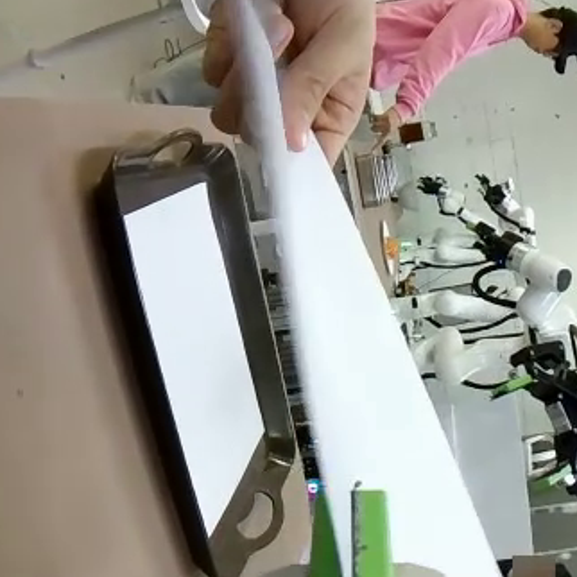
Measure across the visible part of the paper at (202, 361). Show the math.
Actual size ≈ 29.8 cm
Edge pixels: (163, 198), (233, 491)
Size in the image = √((233 − 163)² + (491 − 198)²) = 301 px
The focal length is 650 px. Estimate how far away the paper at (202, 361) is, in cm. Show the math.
Distance from the camera = focal length × actual size ÷ size in the image = 650 × 29.8 ÷ 301 = 64.4 cm
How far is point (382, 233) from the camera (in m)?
2.525
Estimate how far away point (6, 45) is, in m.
1.636
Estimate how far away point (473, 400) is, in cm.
243.5
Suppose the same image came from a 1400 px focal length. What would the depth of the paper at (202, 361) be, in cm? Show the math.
Distance from the camera = focal length × actual size ÷ size in the image = 1400 × 29.8 ÷ 301 = 138.6 cm
